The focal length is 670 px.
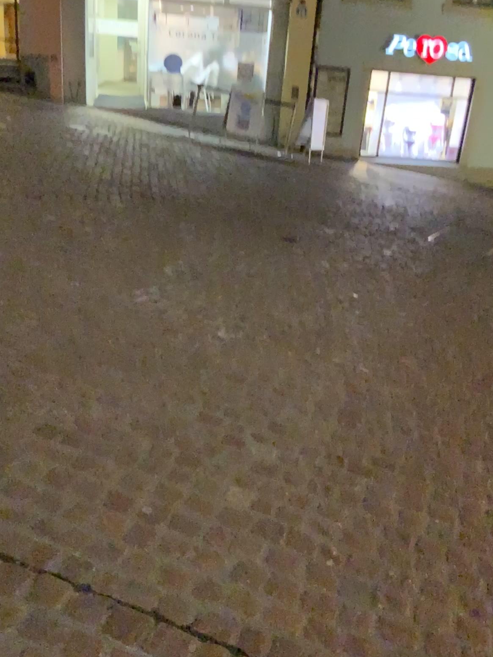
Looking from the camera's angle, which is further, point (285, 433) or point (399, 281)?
point (399, 281)

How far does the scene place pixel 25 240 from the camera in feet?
13.7

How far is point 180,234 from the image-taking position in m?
4.88

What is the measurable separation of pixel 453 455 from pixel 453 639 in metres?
1.02

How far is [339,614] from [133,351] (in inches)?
65.9

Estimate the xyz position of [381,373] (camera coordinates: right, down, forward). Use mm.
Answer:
(665, 223, 3324)

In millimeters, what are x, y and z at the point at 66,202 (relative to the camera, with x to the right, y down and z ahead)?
(-1313, -922, 4897)

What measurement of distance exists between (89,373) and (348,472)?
116cm

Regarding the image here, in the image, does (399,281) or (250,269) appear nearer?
(250,269)

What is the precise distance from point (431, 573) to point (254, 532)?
0.54 meters

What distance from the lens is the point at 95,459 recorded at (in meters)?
2.25

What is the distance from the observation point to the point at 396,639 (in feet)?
5.60

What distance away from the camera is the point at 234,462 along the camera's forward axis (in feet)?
7.79

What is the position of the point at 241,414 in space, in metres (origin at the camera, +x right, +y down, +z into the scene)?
(-0.02, 0.35, 2.70)

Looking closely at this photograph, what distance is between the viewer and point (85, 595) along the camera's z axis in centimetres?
168

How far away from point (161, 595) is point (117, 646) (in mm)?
194

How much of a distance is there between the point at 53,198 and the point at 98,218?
0.41m

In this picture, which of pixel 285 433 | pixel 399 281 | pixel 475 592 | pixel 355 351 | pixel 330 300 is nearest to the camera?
pixel 475 592

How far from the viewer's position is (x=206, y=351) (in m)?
3.23

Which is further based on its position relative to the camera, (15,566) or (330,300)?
(330,300)

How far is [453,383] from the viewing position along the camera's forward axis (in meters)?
3.38

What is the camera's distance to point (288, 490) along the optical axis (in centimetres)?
226

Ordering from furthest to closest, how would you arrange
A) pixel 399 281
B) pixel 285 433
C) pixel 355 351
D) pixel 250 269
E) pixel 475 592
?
pixel 399 281, pixel 250 269, pixel 355 351, pixel 285 433, pixel 475 592
